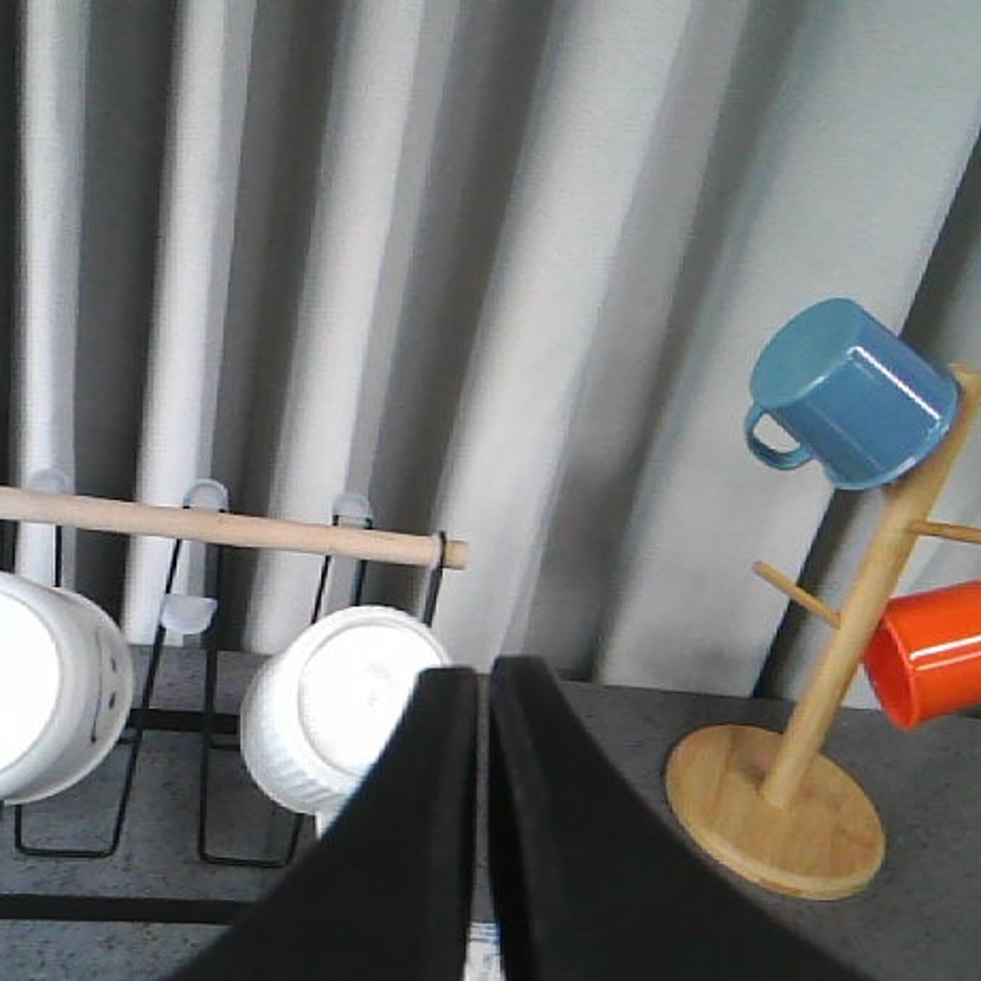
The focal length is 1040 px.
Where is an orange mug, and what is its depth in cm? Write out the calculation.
Position in the image: (948, 650)
Edge pixels: (925, 593), (964, 708)
Apparent size = √((964 - 925)² + (708 - 593)²) = 121 px
Real size ≈ 6.4 cm
Distance from the camera = focal length · real size / apparent size = 1040 · 6.4 / 121 = 55.0 cm
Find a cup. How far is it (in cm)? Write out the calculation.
Position in the image: (858, 398)
Edge pixels: (764, 347), (915, 462)
Apparent size = √((915 - 764)² + (462 - 347)²) = 190 px
Real size ≈ 8.8 cm
Distance from the camera = focal length · real size / apparent size = 1040 · 8.8 / 190 = 48.2 cm
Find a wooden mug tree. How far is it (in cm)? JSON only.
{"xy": [777, 813], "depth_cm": 60.9}
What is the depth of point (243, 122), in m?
0.507
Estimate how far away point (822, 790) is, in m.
0.635
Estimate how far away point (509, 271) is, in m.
0.568
